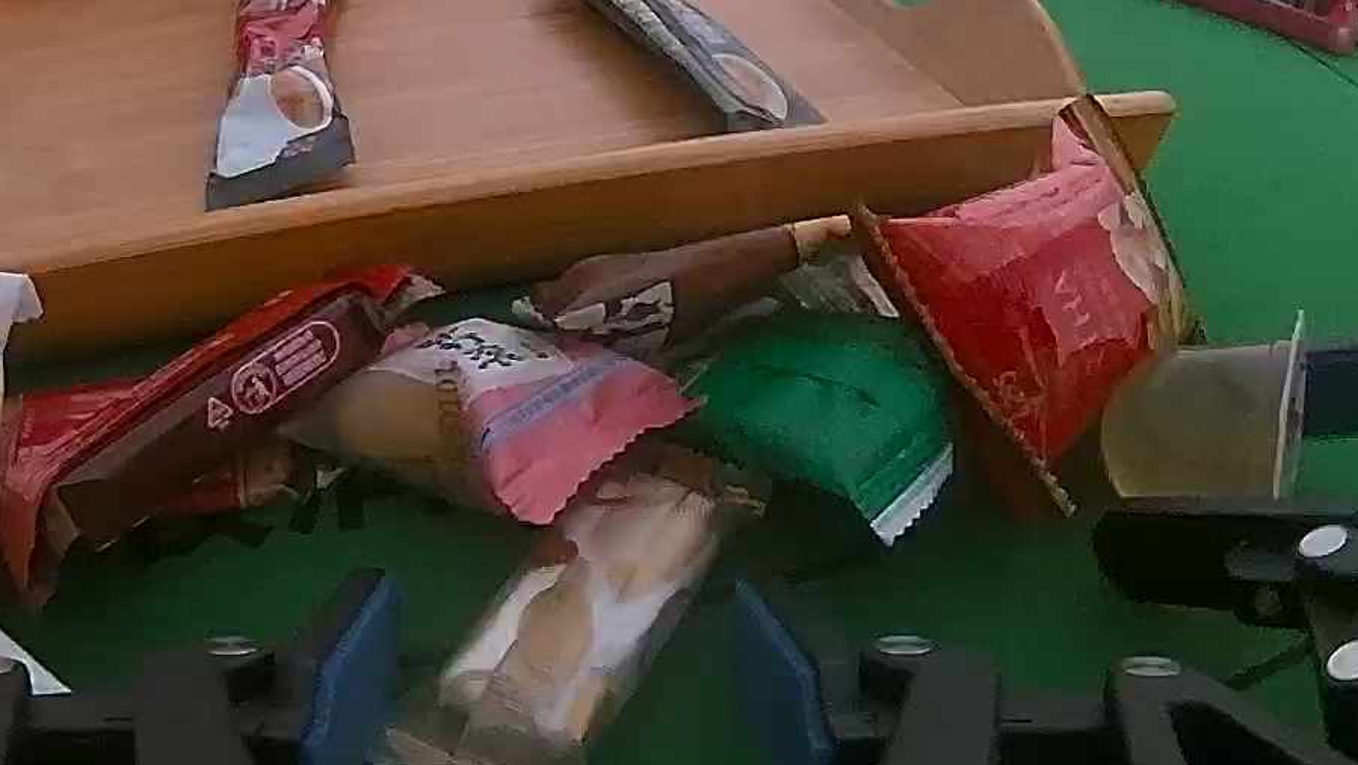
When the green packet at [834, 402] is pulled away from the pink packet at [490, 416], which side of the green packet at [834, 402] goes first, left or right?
right
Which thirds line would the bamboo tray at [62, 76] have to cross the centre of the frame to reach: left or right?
right
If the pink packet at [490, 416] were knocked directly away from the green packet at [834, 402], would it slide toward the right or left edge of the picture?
left
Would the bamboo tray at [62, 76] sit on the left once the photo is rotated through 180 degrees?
no
